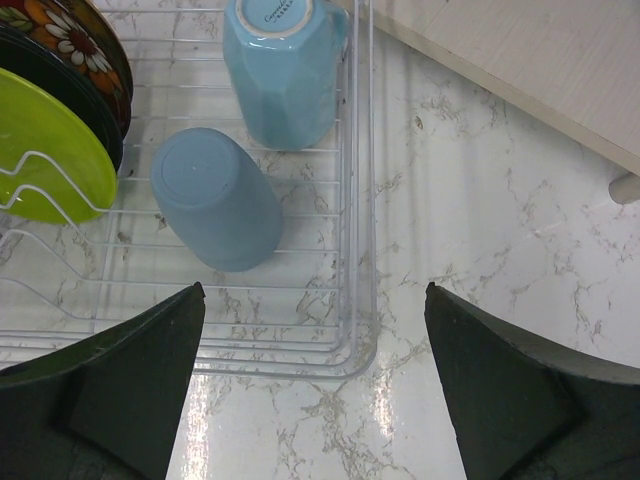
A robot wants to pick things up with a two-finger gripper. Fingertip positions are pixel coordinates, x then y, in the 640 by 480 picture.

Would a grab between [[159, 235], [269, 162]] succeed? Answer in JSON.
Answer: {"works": true}

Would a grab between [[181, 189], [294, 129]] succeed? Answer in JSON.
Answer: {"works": false, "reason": "finger_hits_object"}

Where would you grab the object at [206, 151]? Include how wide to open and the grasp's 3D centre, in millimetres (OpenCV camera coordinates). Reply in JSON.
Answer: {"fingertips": [[164, 246], [270, 159]], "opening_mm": 85, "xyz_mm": [-62, -24, 242]}

